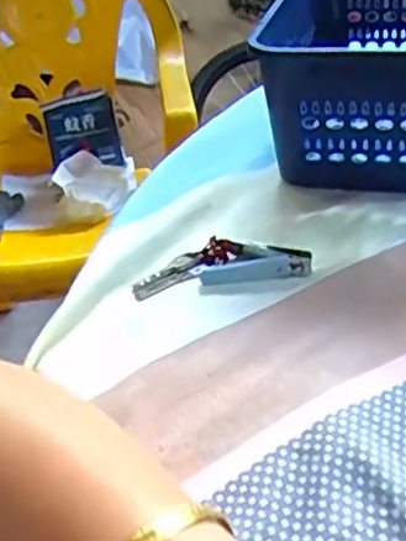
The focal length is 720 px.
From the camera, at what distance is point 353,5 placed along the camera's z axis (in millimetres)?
641

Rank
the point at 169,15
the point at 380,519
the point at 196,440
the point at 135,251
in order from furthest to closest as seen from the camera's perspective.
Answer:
the point at 169,15
the point at 135,251
the point at 196,440
the point at 380,519

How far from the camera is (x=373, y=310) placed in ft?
1.251

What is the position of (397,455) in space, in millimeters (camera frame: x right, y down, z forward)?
(83, 79, 301)

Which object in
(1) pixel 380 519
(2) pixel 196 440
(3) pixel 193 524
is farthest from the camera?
(2) pixel 196 440

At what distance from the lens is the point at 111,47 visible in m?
1.546

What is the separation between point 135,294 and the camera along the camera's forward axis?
0.426m

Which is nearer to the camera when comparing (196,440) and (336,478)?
(336,478)

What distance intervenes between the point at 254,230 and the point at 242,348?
0.399 feet

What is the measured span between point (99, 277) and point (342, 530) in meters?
0.213

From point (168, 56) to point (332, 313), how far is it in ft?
3.782

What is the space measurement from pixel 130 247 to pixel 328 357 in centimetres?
15.8

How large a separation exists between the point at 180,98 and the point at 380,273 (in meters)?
1.076

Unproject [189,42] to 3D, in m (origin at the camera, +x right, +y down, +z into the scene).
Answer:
(-0.038, -0.682, 2.191)

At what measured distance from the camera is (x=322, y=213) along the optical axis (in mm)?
466

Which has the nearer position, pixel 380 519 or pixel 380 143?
pixel 380 519

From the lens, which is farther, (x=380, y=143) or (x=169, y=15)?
(x=169, y=15)

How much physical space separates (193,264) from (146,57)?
190.8cm

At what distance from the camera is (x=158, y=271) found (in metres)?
0.438

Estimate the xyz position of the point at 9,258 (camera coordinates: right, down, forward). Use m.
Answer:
(-0.350, -0.020, 1.323)

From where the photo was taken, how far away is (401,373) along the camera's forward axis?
34.2 cm

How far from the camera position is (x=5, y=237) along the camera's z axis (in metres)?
1.376

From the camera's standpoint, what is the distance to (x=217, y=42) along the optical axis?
219.4 cm
